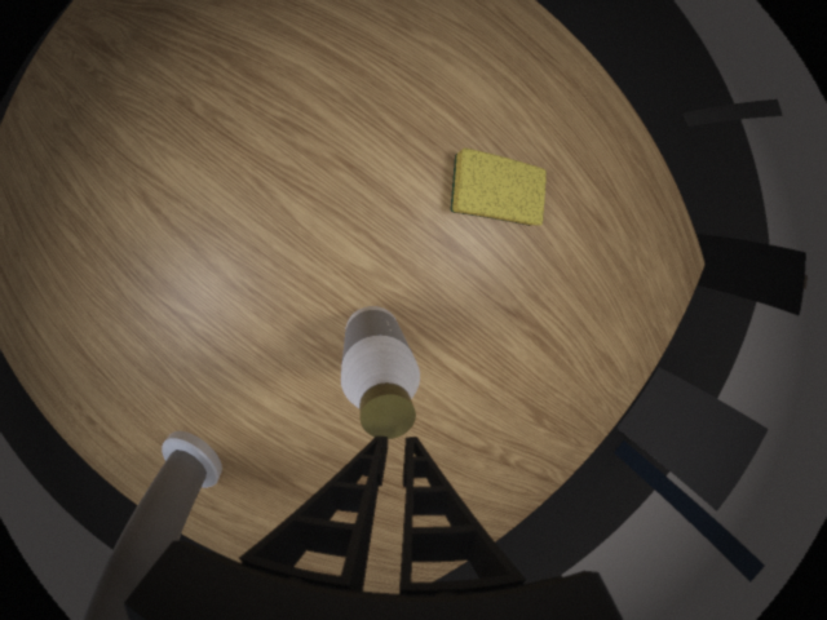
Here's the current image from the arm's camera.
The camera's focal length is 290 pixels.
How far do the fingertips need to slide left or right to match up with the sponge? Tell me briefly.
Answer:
Best guess: 8.5 cm to the right.
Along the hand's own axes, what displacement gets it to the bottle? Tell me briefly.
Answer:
Move 1.2 cm to the left, 2.7 cm up and 3.1 cm forward.
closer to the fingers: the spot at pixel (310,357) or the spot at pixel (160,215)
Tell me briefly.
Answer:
Closer one's the spot at pixel (310,357).
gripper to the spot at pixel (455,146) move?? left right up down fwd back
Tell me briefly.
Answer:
Go 4.8 cm to the right, 21.0 cm up and 14.7 cm forward.
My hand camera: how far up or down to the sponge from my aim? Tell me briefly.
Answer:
I'd say 16.4 cm up.
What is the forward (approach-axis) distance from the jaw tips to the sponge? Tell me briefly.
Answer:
13.5 cm ahead.
